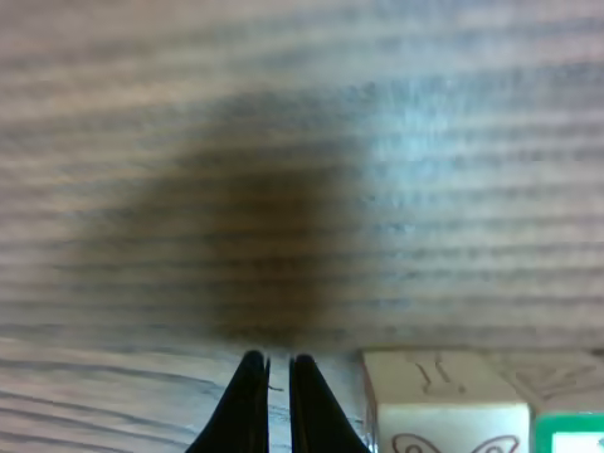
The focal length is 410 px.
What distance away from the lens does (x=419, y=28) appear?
0.10m

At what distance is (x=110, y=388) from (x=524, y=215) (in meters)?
0.12

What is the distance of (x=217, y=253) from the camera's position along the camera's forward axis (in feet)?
0.36

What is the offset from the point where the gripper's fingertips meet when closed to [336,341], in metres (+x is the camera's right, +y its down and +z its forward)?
(0.012, -0.003, 0.017)

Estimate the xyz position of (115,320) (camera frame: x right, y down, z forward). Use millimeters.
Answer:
(-52, 26, 113)

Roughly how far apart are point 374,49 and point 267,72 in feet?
0.09

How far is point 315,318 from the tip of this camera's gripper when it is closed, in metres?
0.02

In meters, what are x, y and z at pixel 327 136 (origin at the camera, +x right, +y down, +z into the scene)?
(0.007, -0.023, 0.107)

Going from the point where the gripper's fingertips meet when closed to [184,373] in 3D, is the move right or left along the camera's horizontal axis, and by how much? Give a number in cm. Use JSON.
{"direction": "left", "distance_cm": 3.0}

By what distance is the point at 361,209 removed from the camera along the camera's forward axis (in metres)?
0.11

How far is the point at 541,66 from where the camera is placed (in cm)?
10.4

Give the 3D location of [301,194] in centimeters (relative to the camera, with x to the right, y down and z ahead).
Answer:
(0.0, -0.8, 10.8)

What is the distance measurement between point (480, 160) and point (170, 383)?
4.08 inches

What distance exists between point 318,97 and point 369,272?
0.05 metres

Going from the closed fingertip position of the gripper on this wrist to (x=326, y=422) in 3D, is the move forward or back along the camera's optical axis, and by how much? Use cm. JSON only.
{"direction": "back", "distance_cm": 3.0}

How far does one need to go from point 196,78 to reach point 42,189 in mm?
53

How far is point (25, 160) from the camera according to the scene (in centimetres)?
10.9

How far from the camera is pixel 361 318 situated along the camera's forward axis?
0.11 meters

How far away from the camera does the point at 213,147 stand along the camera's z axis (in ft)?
0.35

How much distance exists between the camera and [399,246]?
0.357 ft

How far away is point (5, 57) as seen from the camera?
107 millimetres

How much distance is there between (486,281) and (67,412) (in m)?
0.12
